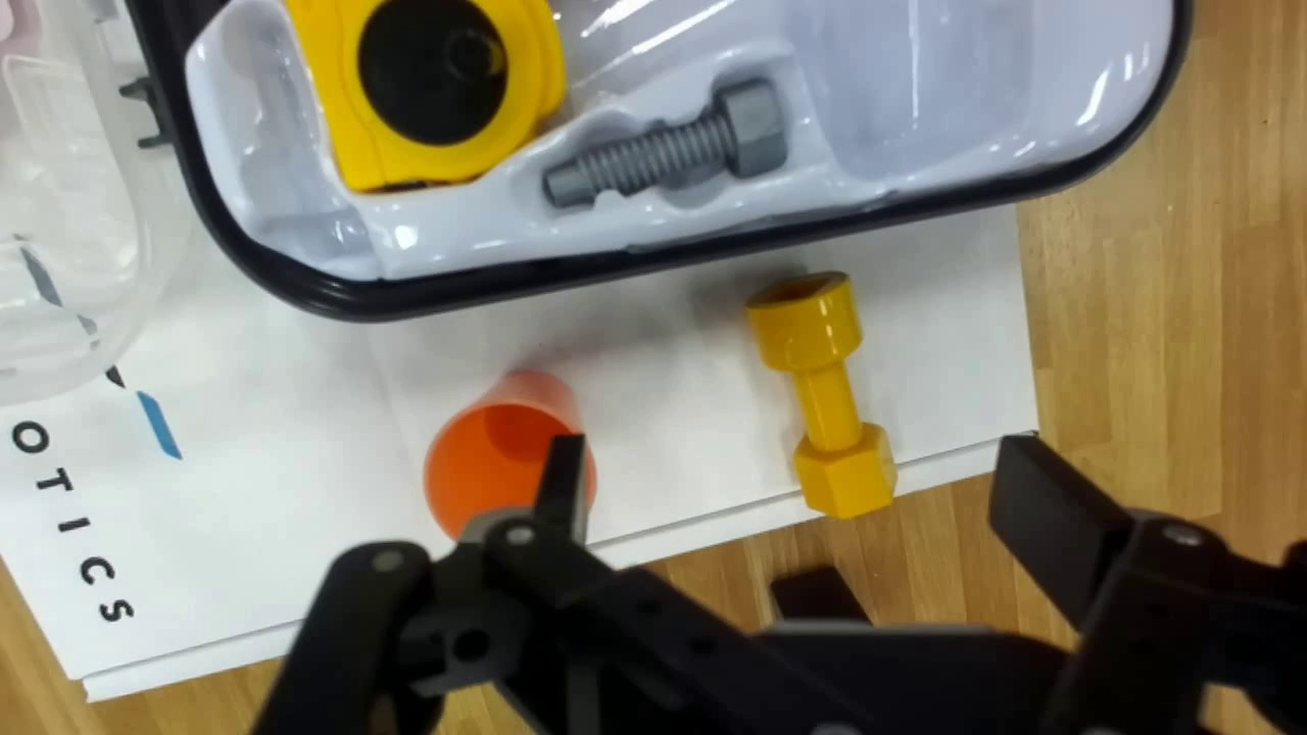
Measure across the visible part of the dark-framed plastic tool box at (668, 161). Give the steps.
Real span ≈ 20.9 cm
Opposite edges: (178, 161), (1109, 161)
Span in the image = 1109 - 178 = 931 px
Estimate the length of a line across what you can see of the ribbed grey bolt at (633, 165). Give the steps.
Real span ≈ 5.4 cm
Opposite edges: (546, 193), (784, 117)
Span in the image = √((784 - 546)² + (193 - 117)²) = 250 px
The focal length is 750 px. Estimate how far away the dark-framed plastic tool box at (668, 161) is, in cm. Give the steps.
Distance = focal length × real span / span in the image = 750 × 20.9 / 931 = 16.8 cm
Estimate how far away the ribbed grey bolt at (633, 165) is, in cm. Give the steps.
Distance = focal length × real span / span in the image = 750 × 5.4 / 250 = 16.2 cm
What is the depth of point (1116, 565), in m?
0.102
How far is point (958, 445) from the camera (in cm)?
23.9
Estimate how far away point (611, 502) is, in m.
0.239
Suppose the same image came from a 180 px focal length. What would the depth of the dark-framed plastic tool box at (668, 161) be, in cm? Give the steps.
Distance = focal length × real span / span in the image = 180 × 20.9 / 931 = 4.0 cm
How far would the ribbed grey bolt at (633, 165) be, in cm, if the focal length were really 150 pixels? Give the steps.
Distance = focal length × real span / span in the image = 150 × 5.4 / 250 = 3.2 cm
